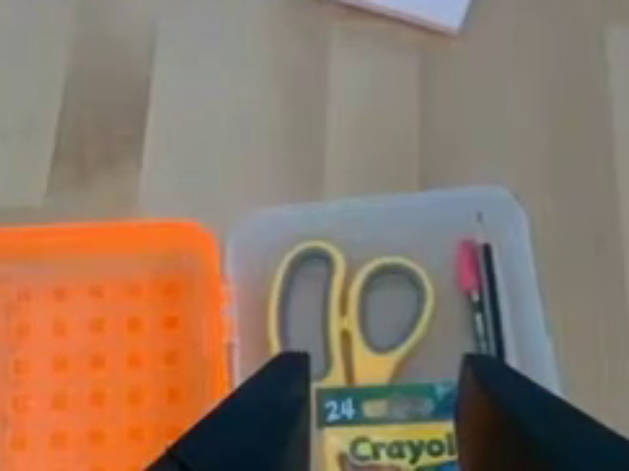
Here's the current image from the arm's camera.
distance from camera to the spot at pixel <568, 164>? Tell me briefly. Roughly 16.1 inches.
The spot at pixel <539, 164> or the spot at pixel <298, 373>, which one's closer? Tell me briefly. The spot at pixel <298, 373>.
how far between the spot at pixel <298, 373> and the spot at pixel <252, 291>
Tell me briefly. About 11.2 inches apart.
